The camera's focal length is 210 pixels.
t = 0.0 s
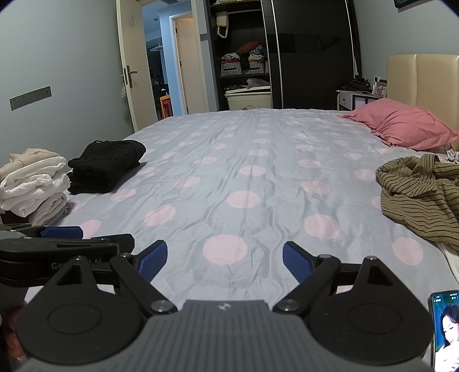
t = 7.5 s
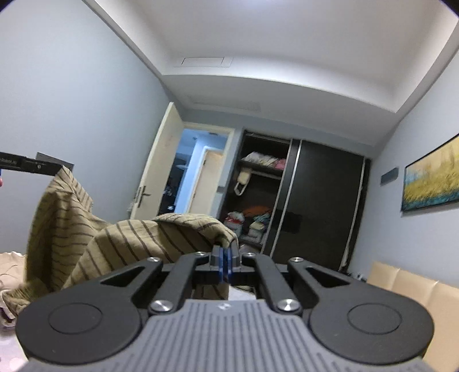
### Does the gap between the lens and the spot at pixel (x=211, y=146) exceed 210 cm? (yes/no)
Yes.

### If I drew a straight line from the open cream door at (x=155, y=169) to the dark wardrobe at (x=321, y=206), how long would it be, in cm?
Approximately 203 cm.

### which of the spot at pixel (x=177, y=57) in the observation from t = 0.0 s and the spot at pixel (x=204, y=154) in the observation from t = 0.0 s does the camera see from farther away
That would be the spot at pixel (x=177, y=57) in the observation from t = 0.0 s.

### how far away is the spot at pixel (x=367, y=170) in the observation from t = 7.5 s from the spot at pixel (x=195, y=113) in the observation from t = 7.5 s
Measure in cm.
Around 256 cm.

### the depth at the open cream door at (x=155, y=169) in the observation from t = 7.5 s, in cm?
It's 242 cm away.

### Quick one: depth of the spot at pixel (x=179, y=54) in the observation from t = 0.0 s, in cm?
Its depth is about 308 cm.

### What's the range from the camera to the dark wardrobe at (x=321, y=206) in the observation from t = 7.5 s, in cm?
It's roughly 248 cm from the lens.

